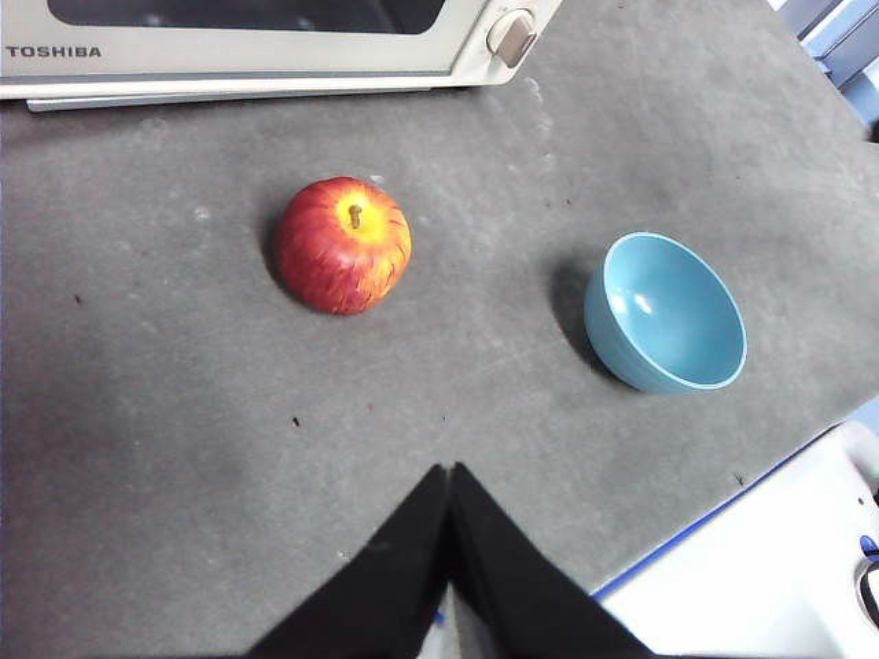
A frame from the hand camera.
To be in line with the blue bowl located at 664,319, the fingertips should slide 166 millimetres right.
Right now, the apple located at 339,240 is 235 millimetres from the gripper tips.
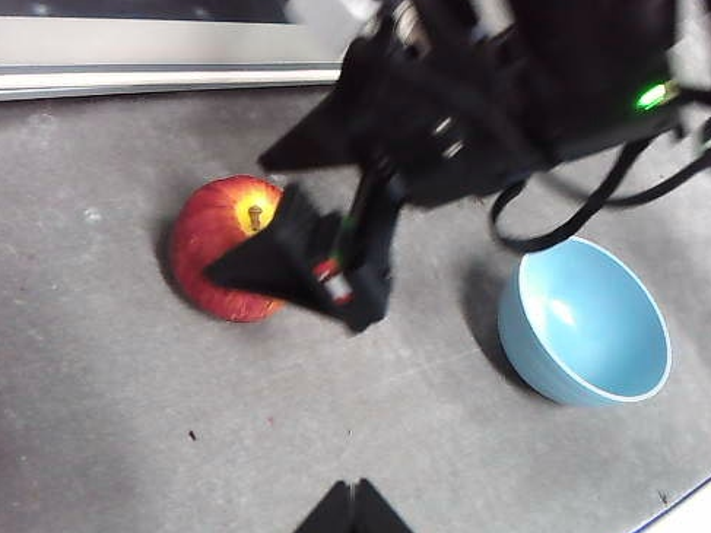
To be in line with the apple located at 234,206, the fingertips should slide 63 millimetres left.
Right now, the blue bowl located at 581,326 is 402 millimetres from the gripper tips.
